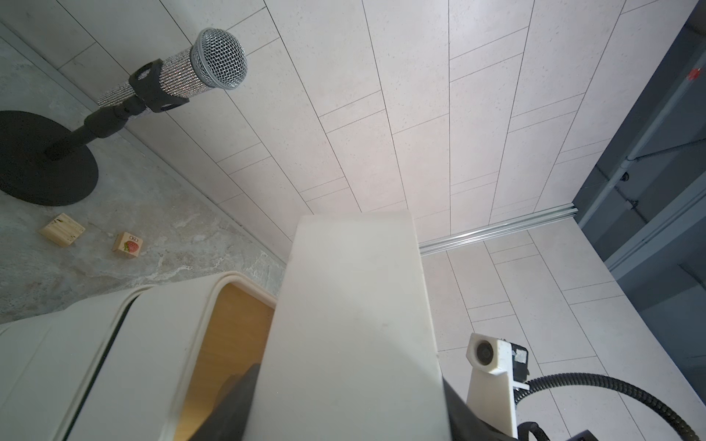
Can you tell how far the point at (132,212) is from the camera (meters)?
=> 0.412
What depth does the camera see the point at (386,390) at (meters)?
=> 0.068
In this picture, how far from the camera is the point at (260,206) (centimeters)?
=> 65.9
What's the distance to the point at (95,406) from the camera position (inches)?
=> 4.1
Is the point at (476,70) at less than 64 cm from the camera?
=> yep
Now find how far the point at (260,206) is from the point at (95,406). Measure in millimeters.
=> 581
